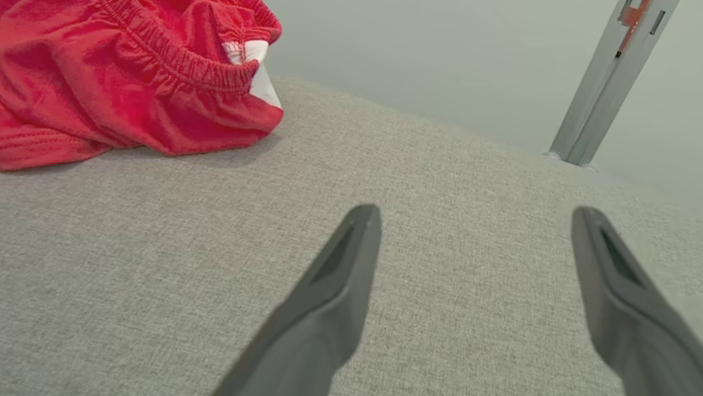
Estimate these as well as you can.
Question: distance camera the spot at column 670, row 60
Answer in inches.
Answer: Depth: 24.4 in.

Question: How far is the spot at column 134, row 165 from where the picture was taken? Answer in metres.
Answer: Approximately 0.327 m.

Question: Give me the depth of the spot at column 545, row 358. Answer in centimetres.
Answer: Close to 24.1 cm.

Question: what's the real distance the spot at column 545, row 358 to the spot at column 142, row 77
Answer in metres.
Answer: About 0.291 m, straight-line.

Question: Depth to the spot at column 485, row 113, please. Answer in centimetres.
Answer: Depth: 74.6 cm.

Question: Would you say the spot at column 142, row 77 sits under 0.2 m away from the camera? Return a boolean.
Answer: false

